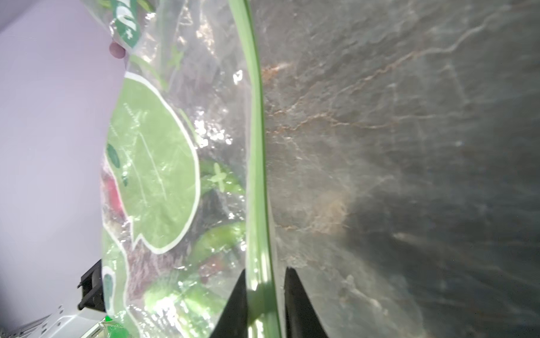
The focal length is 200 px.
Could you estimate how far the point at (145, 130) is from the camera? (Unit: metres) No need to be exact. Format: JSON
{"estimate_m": 0.13}

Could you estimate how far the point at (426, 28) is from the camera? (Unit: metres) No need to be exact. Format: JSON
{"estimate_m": 0.07}

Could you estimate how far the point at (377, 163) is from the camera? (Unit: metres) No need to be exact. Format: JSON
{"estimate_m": 0.08}

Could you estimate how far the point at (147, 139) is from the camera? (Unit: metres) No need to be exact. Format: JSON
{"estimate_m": 0.13}

